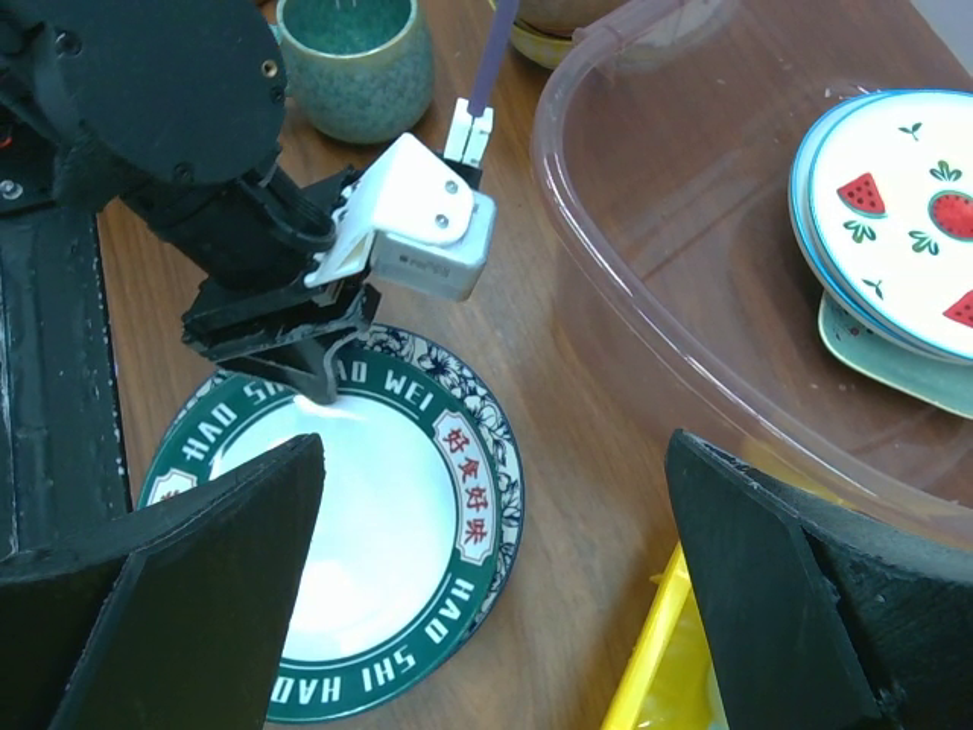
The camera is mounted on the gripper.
Which way should the gripper move sideways to back away from the teal mug, right or left, from the camera's view?
right
What sign is the teal mug's horizontal offset from centre if rightward counts as positive, positive or negative?
negative
